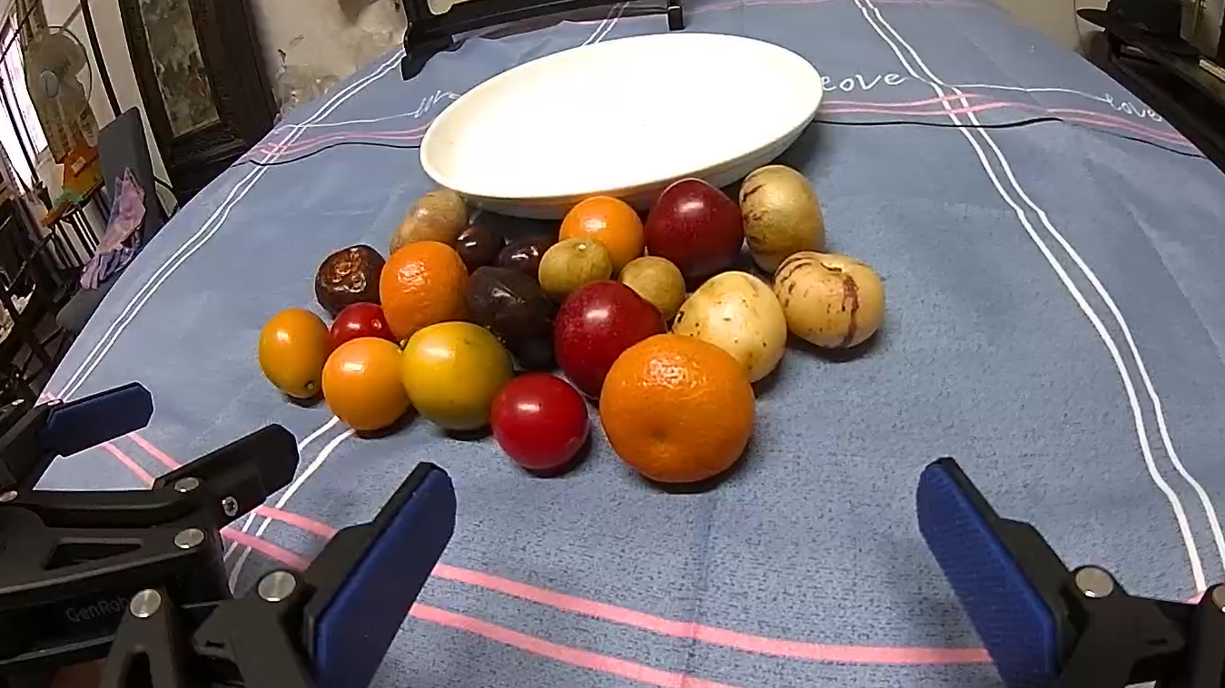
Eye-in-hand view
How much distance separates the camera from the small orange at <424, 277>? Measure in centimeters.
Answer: It's 20.3 cm away.
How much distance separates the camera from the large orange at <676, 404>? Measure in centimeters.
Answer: It's 14.7 cm away.
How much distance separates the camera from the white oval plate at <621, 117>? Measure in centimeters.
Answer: It's 37.2 cm away.
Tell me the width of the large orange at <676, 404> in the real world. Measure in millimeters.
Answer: Close to 43 mm.
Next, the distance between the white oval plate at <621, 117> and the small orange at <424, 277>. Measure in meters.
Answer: ~0.215 m
